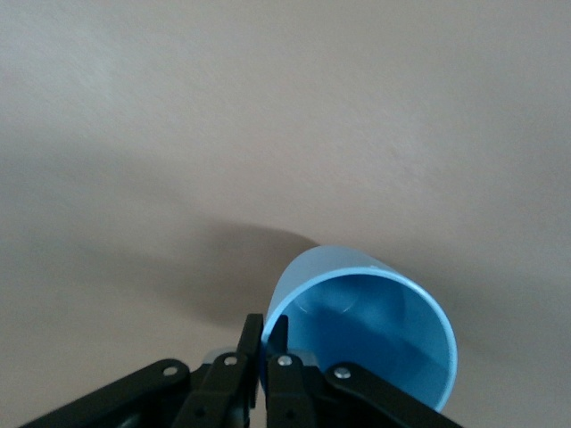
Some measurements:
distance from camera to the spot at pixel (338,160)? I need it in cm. 25.2 centimetres
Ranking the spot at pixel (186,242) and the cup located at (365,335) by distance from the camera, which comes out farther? the spot at pixel (186,242)
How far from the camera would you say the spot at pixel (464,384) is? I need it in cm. 29.2 centimetres
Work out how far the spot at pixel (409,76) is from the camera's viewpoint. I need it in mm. 246 millimetres
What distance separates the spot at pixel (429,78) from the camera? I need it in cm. 24.8 centimetres
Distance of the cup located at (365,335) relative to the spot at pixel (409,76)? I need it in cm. 18.2 centimetres
